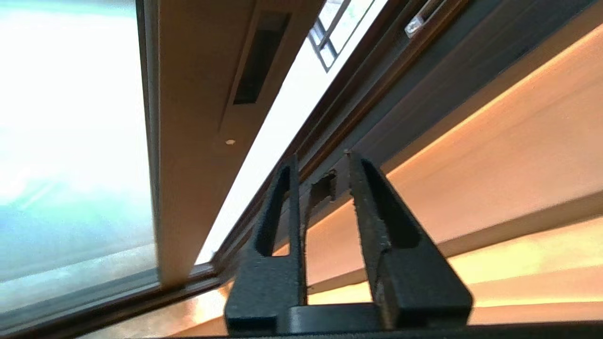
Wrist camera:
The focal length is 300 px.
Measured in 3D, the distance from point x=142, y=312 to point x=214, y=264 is twenty-eight centimetres.
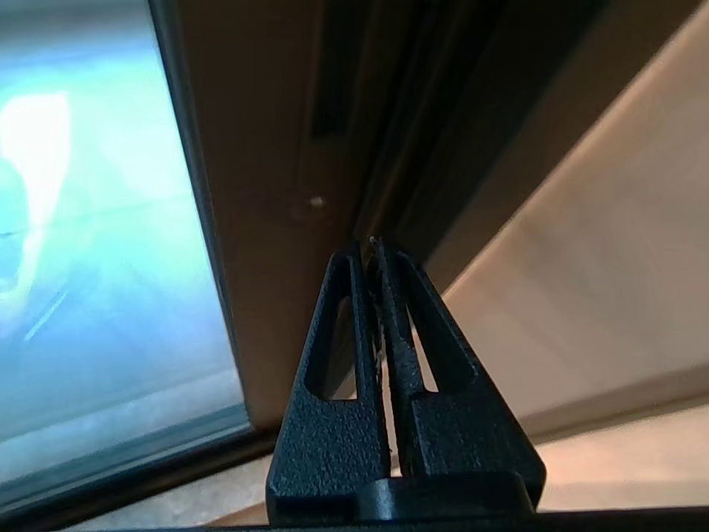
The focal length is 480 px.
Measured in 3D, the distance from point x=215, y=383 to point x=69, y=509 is forty centimetres.
